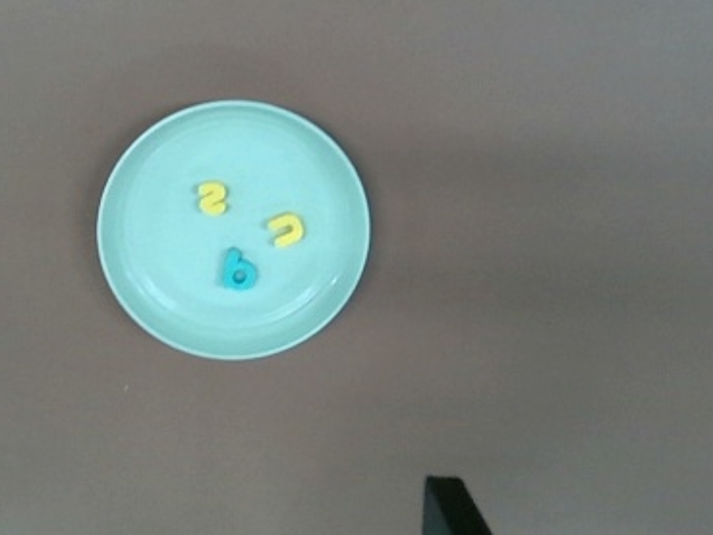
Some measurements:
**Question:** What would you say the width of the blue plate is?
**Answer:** 19.8 cm

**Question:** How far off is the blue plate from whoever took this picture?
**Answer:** 56.1 cm

